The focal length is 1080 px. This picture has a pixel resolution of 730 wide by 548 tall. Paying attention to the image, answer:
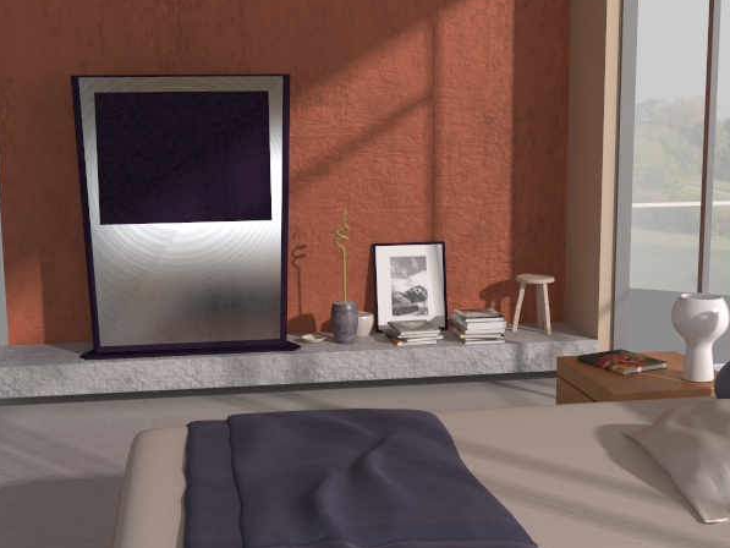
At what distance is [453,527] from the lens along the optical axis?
2813 millimetres

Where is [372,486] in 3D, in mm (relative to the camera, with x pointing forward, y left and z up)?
(3038, -20, -595)

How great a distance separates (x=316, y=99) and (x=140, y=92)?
3.65 feet

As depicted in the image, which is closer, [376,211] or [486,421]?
[486,421]

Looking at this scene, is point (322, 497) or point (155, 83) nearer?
point (322, 497)

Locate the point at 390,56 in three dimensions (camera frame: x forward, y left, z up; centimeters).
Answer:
(662, -16, 132)

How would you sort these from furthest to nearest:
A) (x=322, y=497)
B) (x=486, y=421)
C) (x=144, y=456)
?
(x=486, y=421) → (x=144, y=456) → (x=322, y=497)

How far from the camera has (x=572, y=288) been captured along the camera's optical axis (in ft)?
22.6

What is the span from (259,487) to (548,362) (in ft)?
12.0

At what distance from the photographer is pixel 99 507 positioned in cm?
459

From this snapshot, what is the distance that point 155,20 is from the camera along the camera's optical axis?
6355 millimetres

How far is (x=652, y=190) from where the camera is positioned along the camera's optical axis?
23.2m

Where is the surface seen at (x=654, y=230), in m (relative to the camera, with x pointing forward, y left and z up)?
(23.28, -6.19, 0.93)

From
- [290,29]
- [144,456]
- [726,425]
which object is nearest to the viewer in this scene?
[726,425]

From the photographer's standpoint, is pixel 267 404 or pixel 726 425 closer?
pixel 726 425

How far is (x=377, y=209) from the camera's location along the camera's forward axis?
22.1ft

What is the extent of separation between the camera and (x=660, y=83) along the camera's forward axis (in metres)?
22.8

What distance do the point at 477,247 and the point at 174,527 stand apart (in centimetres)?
428

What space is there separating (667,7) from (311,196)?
17.9 meters

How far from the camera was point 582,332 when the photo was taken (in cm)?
674

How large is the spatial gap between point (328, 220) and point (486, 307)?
1.17m

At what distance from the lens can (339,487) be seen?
3.06 m

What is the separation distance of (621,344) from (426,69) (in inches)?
80.6
